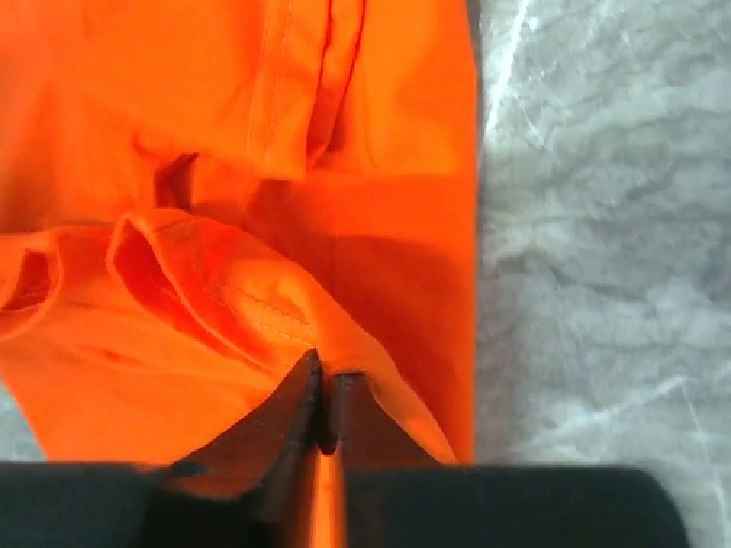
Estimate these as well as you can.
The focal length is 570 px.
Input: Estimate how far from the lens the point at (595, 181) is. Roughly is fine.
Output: It's roughly 17 centimetres from the lens.
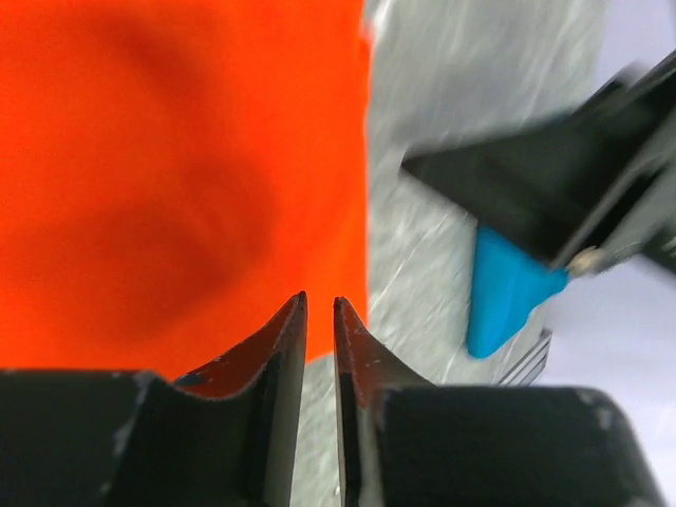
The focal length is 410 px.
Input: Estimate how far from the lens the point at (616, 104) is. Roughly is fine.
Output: It's roughly 16 centimetres from the lens.
